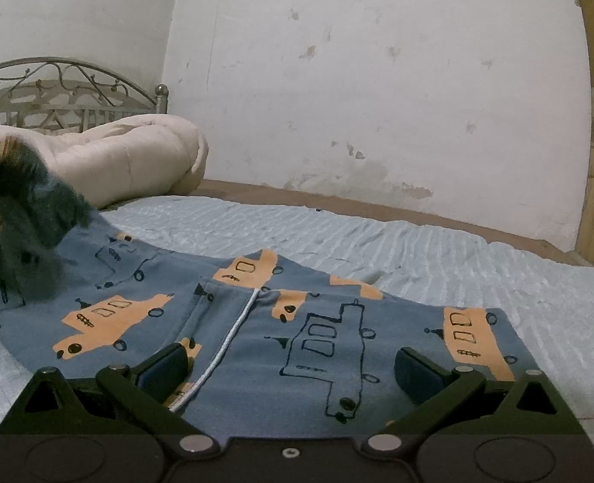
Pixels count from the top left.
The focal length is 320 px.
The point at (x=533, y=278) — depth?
About 34 cm.

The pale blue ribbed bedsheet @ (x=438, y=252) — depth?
About 41 cm.

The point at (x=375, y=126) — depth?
About 136 cm.

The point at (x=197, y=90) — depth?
About 167 cm.

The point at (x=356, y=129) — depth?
About 139 cm.

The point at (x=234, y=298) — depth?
About 18 cm.

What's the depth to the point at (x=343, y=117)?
The depth is 140 cm.

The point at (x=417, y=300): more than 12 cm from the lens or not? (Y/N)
Y

